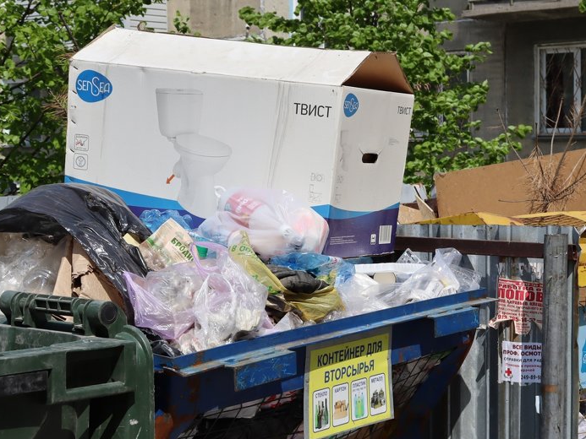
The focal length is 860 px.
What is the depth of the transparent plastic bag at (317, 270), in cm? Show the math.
Opposite edges: (276, 256), (348, 278)
Physical size ≈ 24.6 cm
Apparent size = sqrt((348 - 276)^2 + (278 - 256)^2) = 75 px
Distance = focal length * physical size / apparent size = 860 * 24.6 / 75 = 282.1 cm
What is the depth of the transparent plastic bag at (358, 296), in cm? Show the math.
Opposite edges: (330, 319), (395, 284)
Physical size ≈ 23.8 cm
Apparent size = sqrt((395 - 330)^2 + (319 - 284)^2) = 74 px
Distance = focal length * physical size / apparent size = 860 * 23.8 / 74 = 276.6 cm
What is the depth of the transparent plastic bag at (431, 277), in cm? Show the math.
Opposite edges: (382, 297), (480, 277)
Physical size ≈ 34.3 cm
Apparent size = sqrt((480 - 382)^2 + (297 - 277)^2) = 100 px
Distance = focal length * physical size / apparent size = 860 * 34.3 / 100 = 295.0 cm
